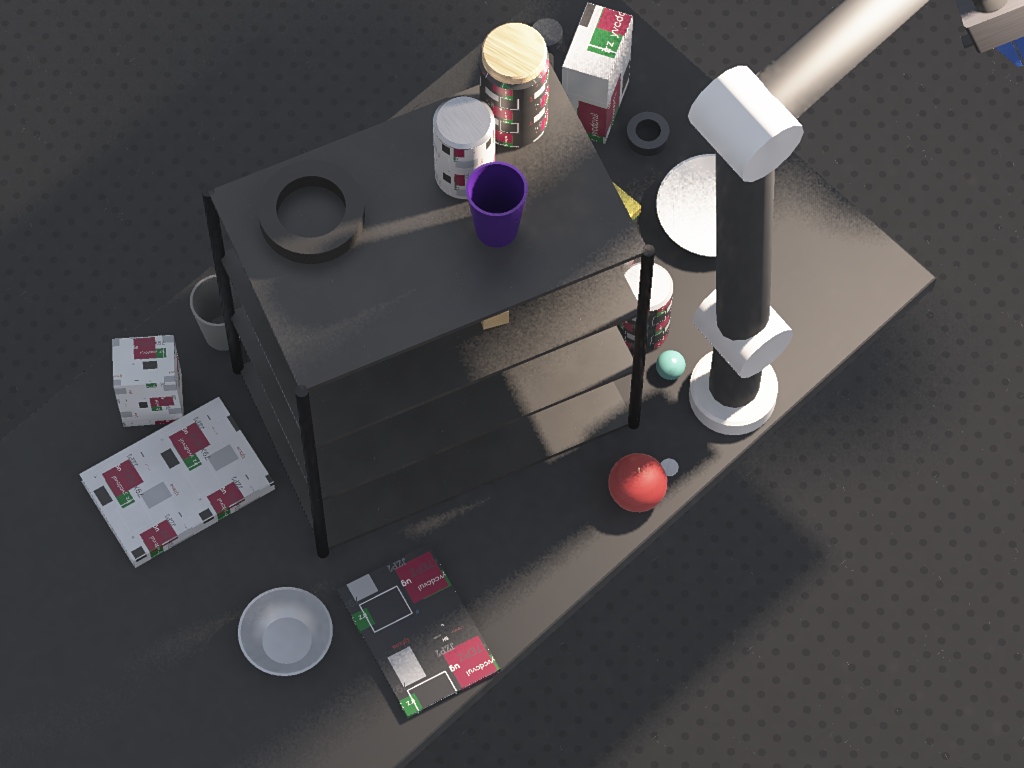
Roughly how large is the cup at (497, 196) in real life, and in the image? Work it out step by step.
Physical size ≈ 9.4 cm
Opposite edges: (489, 162), (510, 242)
Size in pixels = sqrt((510 - 489)^2 + (242 - 162)^2) = 83 px
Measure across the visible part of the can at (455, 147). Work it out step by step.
Physical size ≈ 6.4 cm
Opposite edges: (434, 147), (494, 147)
Size in pixels = 494 - 434 = 60 px
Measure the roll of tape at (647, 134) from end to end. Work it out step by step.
Physical size ≈ 5.2 cm
Opposite edges: (627, 134), (668, 134)
Size in pixels = 668 - 627 = 41 px
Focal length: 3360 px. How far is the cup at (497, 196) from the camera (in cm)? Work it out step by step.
Depth = focal length * physical size / size in pixels = 3360 * 9.4 / 83 = 380.5 cm
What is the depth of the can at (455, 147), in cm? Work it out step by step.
Depth = focal length * physical size / size in pixels = 3360 * 6.4 / 60 = 358.4 cm
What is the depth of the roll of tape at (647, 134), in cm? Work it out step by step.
Depth = focal length * physical size / size in pixels = 3360 * 5.2 / 41 = 426.1 cm
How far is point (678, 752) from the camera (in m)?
4.733
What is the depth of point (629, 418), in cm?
404.7
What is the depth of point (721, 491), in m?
4.900
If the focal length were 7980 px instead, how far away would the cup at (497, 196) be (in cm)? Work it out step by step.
Depth = focal length * physical size / size in pixels = 7980 * 9.4 / 83 = 903.8 cm
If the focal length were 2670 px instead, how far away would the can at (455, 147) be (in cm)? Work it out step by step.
Depth = focal length * physical size / size in pixels = 2670 * 6.4 / 60 = 284.8 cm
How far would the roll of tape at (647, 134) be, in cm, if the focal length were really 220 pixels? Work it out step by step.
Depth = focal length * physical size / size in pixels = 220 * 5.2 / 41 = 27.9 cm
